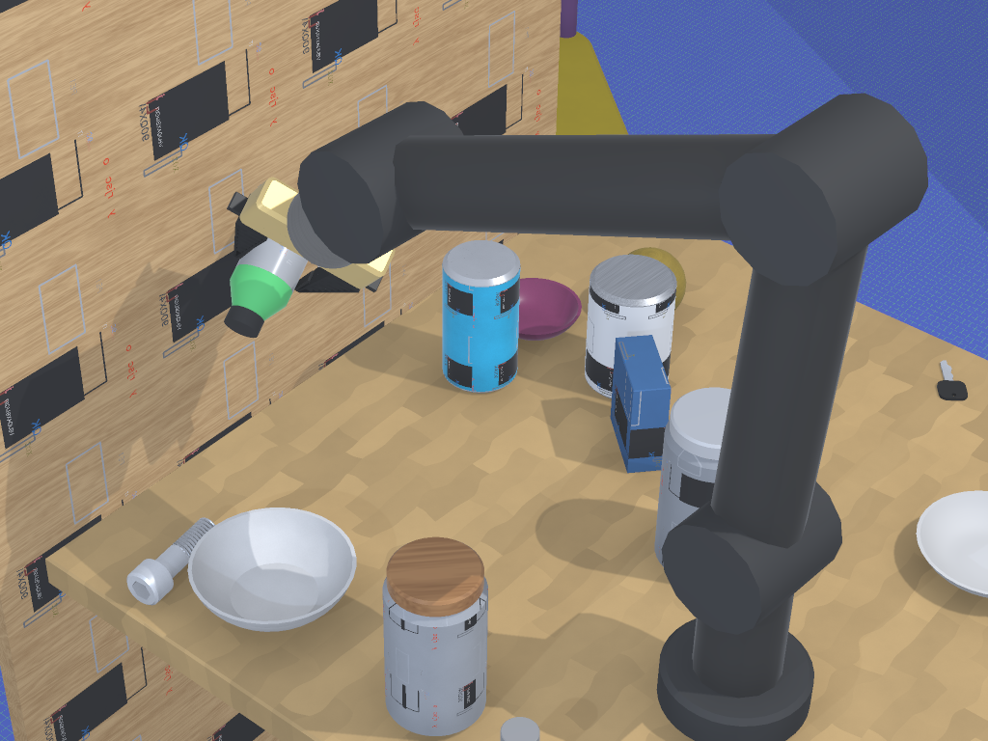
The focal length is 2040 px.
How far do you reckon the can seen at (x=627, y=312) is from the bowl seen at (x=546, y=309)? In feet, please. -> roughly 0.6 ft
the bowl seen at (x=546, y=309) or the jar seen at (x=435, y=636) nearer to camera -> the jar
I want to know how far the jar seen at (x=435, y=636) is from the spot at pixel (x=394, y=284). In feet, please. -> roughly 2.0 ft
Q: distance between the spot at pixel (x=722, y=375) and the spot at pixel (x=569, y=124)? In feet, please. -> roughly 2.4 ft
I need to know: is the can seen at (x=627, y=312) nearer the camera than the spot at pixel (x=893, y=197) is? -> no
In terms of depth, which comes first from the camera: the spot at pixel (x=699, y=149) or the spot at pixel (x=505, y=323)? -> the spot at pixel (x=699, y=149)
Which of the spot at pixel (x=569, y=124) and the spot at pixel (x=564, y=150) is at the greater distance from the camera? -> the spot at pixel (x=569, y=124)
